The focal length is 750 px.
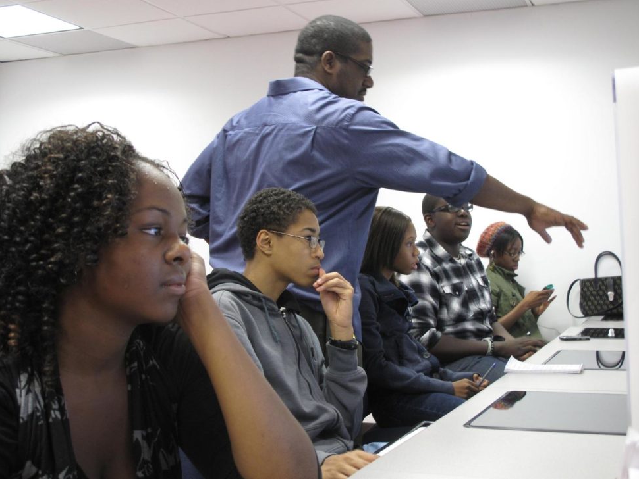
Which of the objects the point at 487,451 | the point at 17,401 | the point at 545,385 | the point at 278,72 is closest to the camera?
the point at 17,401

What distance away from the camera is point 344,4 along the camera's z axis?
15.2ft

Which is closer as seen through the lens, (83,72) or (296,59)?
(296,59)

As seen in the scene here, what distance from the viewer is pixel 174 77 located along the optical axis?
5.59 metres

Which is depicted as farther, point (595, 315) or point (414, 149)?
point (595, 315)

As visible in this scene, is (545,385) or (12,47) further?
(12,47)

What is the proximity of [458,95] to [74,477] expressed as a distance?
4.36 metres

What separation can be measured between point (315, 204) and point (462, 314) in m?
1.35

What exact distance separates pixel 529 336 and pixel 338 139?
2.27 metres

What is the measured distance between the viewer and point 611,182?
460 centimetres

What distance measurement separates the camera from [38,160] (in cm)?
97

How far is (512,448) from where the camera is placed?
1.16 metres

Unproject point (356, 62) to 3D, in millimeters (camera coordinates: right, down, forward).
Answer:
(120, -571, 2410)

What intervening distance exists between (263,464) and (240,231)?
105cm

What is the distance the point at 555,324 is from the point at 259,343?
11.3 ft

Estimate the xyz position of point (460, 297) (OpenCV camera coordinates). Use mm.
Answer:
(625, 255, 3315)

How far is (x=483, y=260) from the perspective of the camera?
4797mm

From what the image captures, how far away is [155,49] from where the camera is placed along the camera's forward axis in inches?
222

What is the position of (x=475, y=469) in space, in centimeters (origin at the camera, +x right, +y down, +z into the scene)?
(22, 33, 106)

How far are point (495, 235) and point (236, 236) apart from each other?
2.69 m

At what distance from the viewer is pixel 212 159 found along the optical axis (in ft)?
7.85

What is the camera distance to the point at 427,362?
2772mm

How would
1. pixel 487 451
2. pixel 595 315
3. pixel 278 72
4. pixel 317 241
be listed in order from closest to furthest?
pixel 487 451 → pixel 317 241 → pixel 595 315 → pixel 278 72
